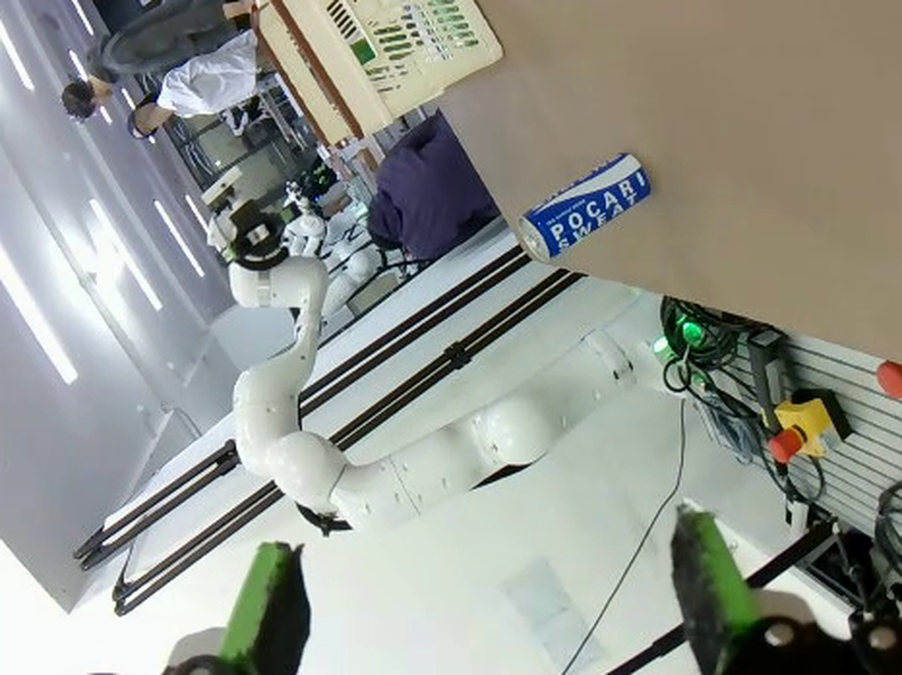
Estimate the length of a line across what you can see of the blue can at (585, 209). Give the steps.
Actual size ≈ 5.1 cm
Edge pixels: (570, 186), (599, 229)
Size in the image = √((599 - 570)² + (229 - 186)²) = 52 px
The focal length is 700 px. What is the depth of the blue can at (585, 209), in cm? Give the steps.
Distance from the camera = focal length · actual size / size in the image = 700 · 5.1 / 52 = 68.7 cm
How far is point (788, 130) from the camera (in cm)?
44.6
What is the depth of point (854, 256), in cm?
46.2
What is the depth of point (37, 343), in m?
2.91
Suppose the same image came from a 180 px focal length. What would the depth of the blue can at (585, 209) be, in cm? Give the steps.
Distance from the camera = focal length · actual size / size in the image = 180 · 5.1 / 52 = 17.7 cm
